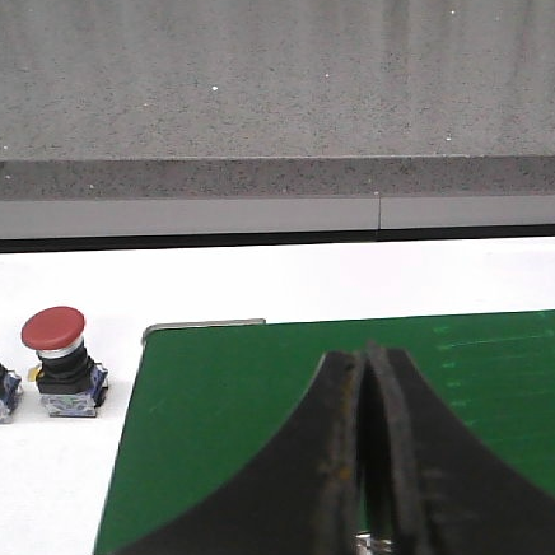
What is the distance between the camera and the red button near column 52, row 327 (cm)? 40.2
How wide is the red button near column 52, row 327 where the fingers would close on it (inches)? 1.4
